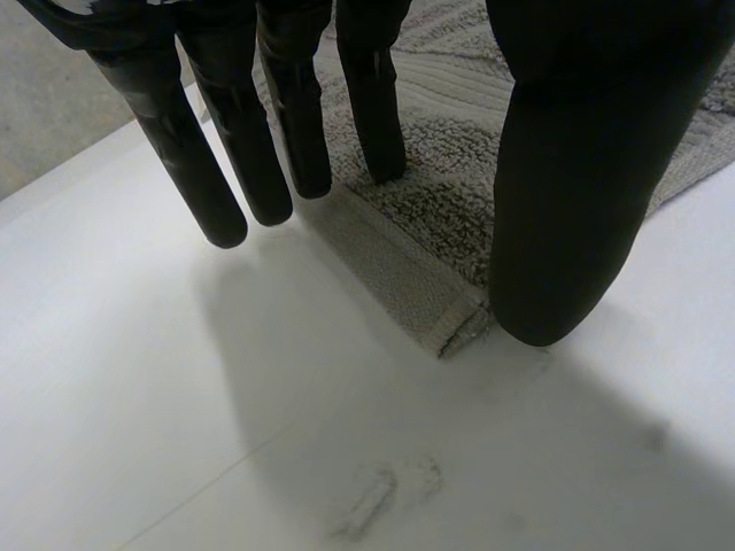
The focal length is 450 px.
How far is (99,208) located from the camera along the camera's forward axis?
12.66 inches

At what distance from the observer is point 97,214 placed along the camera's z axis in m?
0.315

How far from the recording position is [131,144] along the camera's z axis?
1.388 ft

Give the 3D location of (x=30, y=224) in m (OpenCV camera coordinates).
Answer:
(-0.271, -0.044, 0.357)

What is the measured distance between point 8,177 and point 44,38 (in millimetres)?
158

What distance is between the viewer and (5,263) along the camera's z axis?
0.311 meters

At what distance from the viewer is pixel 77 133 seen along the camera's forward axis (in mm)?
516

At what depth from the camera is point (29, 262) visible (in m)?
0.293

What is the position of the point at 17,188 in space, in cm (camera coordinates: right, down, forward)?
(-40.5, -10.5, 51.5)

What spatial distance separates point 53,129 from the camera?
0.505m

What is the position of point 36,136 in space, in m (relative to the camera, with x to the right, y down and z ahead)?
(-0.373, -0.161, 0.501)

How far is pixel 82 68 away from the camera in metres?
0.491

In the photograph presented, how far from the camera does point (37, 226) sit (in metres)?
0.350
